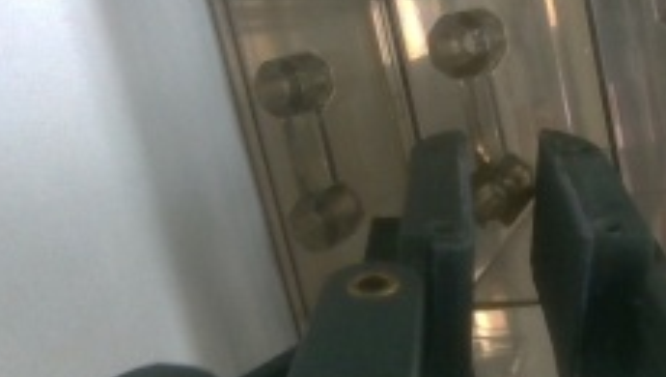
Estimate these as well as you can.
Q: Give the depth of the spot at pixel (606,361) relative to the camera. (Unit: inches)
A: Roughly 2.9 inches.
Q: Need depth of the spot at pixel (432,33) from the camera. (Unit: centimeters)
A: Roughly 8.9 centimeters from the viewpoint.
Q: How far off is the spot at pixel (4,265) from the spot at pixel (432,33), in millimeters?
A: approx 66 millimeters
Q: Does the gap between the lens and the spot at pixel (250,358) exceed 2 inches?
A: Yes.
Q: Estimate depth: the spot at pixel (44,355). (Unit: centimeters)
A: Roughly 9.8 centimeters.
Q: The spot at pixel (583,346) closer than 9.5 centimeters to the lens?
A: Yes.
